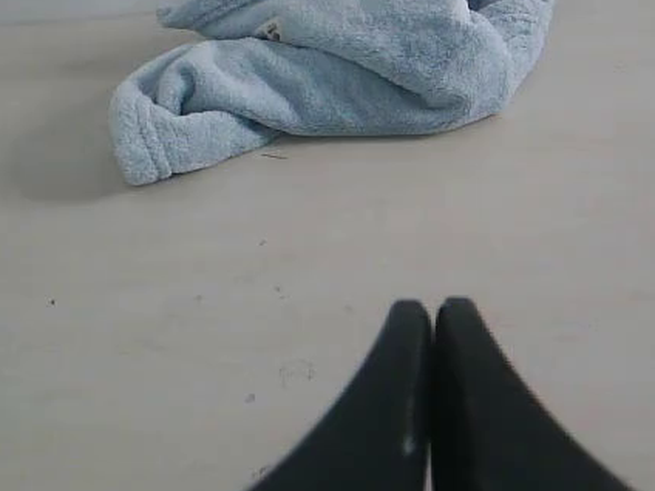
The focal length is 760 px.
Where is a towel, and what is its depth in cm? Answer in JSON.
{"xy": [340, 48], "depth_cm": 47.6}
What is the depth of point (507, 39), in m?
0.51
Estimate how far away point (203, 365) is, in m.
0.34
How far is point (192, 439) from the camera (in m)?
0.31
